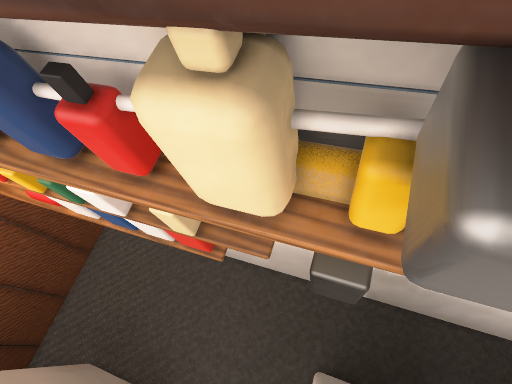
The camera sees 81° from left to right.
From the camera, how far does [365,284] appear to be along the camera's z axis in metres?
0.974

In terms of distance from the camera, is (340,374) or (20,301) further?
(20,301)

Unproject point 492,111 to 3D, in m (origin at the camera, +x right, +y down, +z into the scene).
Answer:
(0.202, -0.069, 0.258)

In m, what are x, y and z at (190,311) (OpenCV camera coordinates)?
(-0.565, 1.031, 2.605)

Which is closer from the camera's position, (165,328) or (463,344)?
(463,344)

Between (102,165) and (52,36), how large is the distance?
1.188ft

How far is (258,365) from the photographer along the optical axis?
2.332 meters

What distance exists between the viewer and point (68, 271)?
9.265 feet

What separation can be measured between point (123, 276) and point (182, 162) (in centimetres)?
269.5

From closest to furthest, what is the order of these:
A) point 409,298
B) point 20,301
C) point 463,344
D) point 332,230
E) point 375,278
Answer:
point 332,230, point 375,278, point 409,298, point 463,344, point 20,301

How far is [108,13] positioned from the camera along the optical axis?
37.4 centimetres

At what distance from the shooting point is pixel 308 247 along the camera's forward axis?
724 mm

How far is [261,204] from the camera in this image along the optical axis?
25.02 inches

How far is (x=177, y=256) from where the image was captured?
285.3cm

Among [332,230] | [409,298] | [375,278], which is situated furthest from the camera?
[409,298]

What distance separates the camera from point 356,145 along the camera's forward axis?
0.741 metres

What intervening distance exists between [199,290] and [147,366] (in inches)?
27.81

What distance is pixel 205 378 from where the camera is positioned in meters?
2.356

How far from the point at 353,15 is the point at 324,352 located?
2481mm

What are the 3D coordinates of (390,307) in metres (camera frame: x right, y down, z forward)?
(1.048, 0.900, 2.353)

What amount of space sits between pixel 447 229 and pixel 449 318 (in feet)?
7.882

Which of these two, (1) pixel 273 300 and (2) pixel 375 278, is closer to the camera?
(2) pixel 375 278

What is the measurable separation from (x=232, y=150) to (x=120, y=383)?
2.627 m
